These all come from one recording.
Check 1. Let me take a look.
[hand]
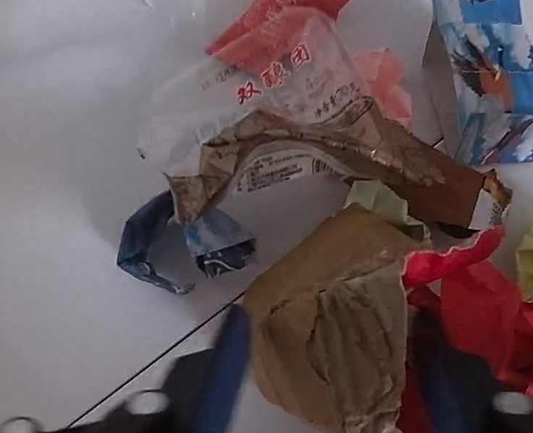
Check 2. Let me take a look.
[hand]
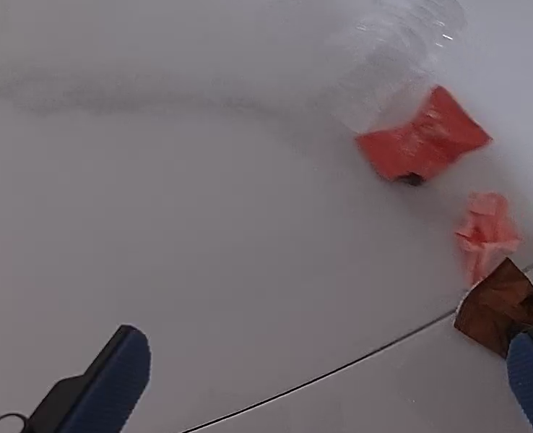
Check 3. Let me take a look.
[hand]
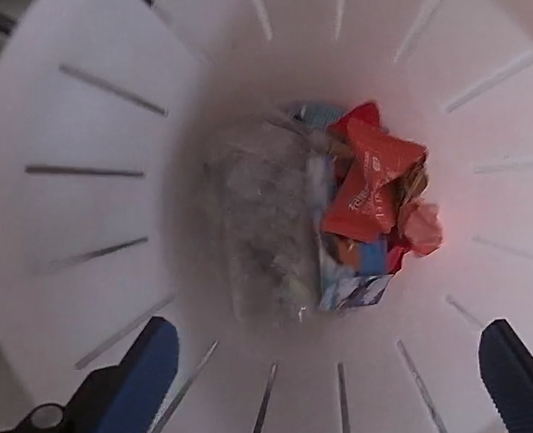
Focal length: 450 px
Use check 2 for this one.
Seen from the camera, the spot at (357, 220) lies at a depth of 26.2 centimetres.
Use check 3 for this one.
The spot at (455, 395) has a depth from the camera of 17.8 centimetres.
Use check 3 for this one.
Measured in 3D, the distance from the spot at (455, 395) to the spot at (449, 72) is 14.6 centimetres.
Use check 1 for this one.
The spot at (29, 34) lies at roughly 23.8 centimetres from the camera.
